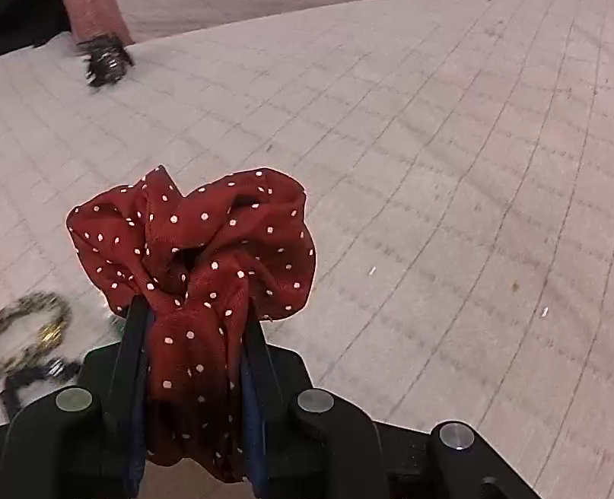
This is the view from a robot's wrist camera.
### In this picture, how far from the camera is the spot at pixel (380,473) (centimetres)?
Around 6.9 centimetres.

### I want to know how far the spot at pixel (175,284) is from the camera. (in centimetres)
Its depth is about 11.1 centimetres.

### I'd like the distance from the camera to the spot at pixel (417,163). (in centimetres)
Depth: 28.9 centimetres.

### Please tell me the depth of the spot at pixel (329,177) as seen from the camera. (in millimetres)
Approximately 292 millimetres.

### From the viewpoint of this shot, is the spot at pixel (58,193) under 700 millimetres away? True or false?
true

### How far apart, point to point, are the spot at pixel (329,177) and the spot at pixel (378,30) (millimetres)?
Straight line: 227 millimetres.

